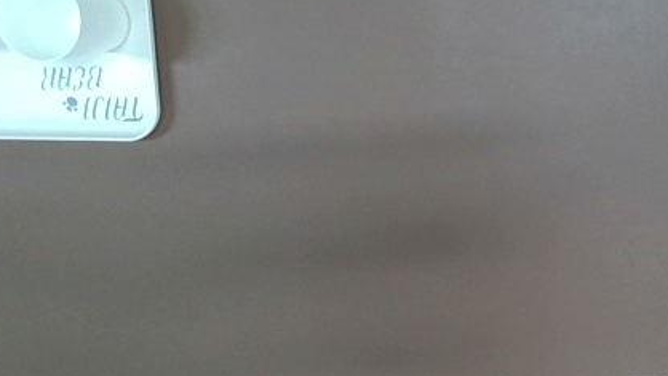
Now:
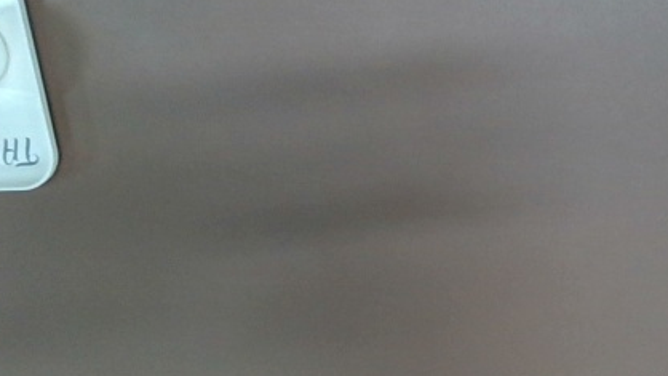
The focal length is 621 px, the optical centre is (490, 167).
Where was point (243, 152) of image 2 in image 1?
[318, 119]
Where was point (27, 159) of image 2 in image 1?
[133, 115]
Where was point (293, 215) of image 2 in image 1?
[355, 176]
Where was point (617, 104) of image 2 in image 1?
[642, 91]
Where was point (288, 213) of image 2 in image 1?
[351, 174]
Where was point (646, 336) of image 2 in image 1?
[660, 303]
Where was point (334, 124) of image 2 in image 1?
[398, 97]
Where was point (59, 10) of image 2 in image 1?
out of view
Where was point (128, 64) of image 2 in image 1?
[227, 38]
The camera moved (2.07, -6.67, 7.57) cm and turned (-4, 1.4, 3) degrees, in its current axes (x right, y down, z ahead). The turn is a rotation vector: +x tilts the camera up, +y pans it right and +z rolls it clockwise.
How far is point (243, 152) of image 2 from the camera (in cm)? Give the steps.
Match in image 1: (318, 119)
Lens distortion: small
With the camera's turn undone = (318, 119) rotated by (4, -1.4, -3) degrees = (297, 84)
Disparity in y = 84 - 152 = -68 px
Pixels from centre = 84 - 167 = -83 px
Depth = (focal length * move down - pixels from centre * move ahead) / disparity = (621 * (-6.67) - (-83) * 7.57) / (-68) = (-4142.07 - (-628.31)) / (-68) = -3513.76 / (-68) = 51.7 cm
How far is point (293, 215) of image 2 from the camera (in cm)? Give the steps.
Match in image 1: (355, 176)
Lens distortion: small
With the camera's turn undone = (355, 176) rotated by (4, -1.4, -3) degrees = (338, 140)
Disparity in y = 140 - 215 = -75 px
Pixels from centre = 140 - 167 = -27 px
Depth = (focal length * move down - pixels from centre * move ahead) / disparity = (621 * (-6.67) - (-27) * 7.57) / (-75) = (-4142.07 - (-204.39)) / (-75) = -3937.68 / (-75) = 52.5 cm
